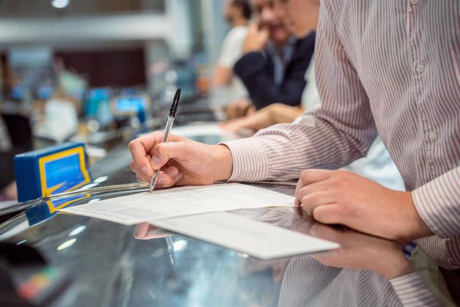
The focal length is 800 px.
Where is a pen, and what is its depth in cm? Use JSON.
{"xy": [167, 131], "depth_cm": 110.2}
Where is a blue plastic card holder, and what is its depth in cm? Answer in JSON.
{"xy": [51, 171], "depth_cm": 113.8}
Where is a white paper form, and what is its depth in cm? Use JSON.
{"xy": [181, 203], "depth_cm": 97.5}
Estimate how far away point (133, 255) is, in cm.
81.6
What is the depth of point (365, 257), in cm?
82.9
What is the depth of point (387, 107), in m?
1.074
